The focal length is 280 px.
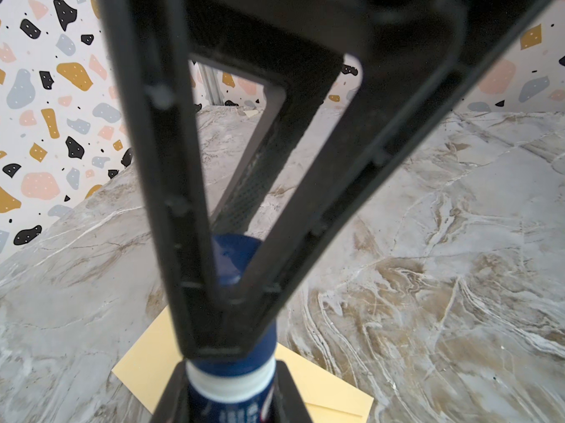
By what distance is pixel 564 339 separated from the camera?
258mm

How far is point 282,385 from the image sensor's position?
7.7 centimetres

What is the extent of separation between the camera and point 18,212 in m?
0.428

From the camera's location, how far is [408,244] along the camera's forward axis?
339 mm

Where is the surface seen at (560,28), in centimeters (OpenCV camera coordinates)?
(39.0, -24.7, 49.1)

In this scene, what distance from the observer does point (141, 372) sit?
254 millimetres

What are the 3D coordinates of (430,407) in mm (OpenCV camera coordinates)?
(108, 138, 227)

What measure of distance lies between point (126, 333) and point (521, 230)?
43.9 centimetres

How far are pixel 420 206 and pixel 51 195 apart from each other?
61.9cm

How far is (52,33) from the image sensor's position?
1.426 ft

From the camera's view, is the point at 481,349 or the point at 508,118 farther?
the point at 508,118

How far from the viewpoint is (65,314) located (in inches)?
12.29

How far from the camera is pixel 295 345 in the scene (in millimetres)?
265

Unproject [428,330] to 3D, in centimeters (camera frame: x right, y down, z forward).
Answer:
(12.5, 9.9, 26.9)

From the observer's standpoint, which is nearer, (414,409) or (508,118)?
(414,409)

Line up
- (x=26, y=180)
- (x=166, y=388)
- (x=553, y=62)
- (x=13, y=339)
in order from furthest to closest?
(x=553, y=62), (x=26, y=180), (x=13, y=339), (x=166, y=388)

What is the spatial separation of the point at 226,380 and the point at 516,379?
0.265m

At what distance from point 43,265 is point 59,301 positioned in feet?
0.334

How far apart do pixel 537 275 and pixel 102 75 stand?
0.711 metres

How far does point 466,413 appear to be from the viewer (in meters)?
0.223

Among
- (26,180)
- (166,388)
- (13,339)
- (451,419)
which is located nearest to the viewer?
(166,388)

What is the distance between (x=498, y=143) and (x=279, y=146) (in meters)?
0.481

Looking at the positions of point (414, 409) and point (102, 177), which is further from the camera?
point (102, 177)
